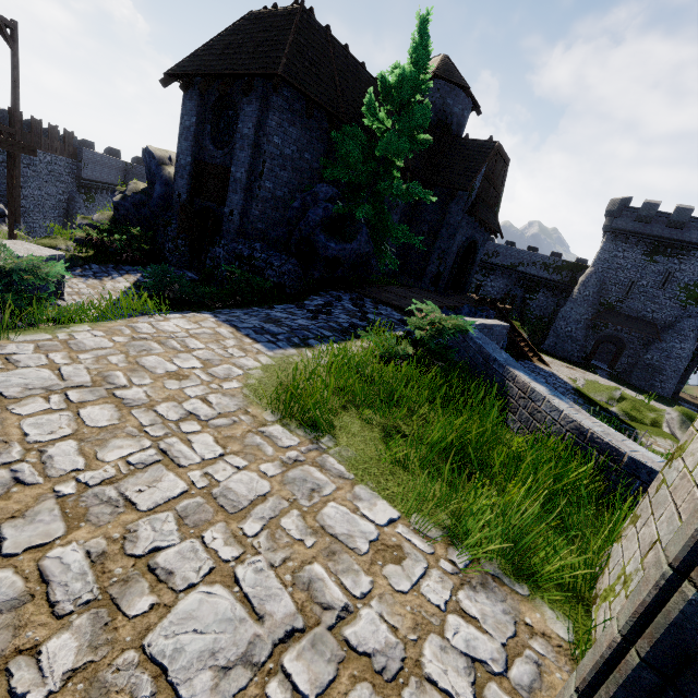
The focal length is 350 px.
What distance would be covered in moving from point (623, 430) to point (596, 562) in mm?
12767

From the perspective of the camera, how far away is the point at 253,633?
1.71 m

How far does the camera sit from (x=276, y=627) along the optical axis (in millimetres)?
1763

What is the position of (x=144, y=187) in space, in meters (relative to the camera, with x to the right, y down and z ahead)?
(-10.08, -7.98, 17.20)

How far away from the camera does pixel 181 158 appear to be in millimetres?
14945

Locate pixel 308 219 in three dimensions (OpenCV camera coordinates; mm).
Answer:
(-1278, -4039, 10906)

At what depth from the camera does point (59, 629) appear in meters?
1.52

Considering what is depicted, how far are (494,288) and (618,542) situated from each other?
4827 centimetres

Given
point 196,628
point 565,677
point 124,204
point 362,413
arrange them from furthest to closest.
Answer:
point 124,204 > point 362,413 > point 565,677 > point 196,628

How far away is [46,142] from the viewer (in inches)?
1075

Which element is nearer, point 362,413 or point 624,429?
point 362,413

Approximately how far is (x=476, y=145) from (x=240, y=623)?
24529 mm

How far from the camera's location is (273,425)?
11.4 feet

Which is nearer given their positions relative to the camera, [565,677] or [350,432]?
[565,677]

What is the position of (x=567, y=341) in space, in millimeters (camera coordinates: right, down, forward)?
(24240, -786, 38688)

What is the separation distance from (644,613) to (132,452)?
118 inches

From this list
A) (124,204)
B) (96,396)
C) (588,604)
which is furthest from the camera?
(124,204)

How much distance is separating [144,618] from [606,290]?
1815 inches

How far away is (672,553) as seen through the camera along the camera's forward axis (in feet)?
4.15

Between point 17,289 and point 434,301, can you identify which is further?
point 434,301

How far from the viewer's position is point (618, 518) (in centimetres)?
308

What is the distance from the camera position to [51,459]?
2.33 meters

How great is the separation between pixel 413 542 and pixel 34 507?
238cm
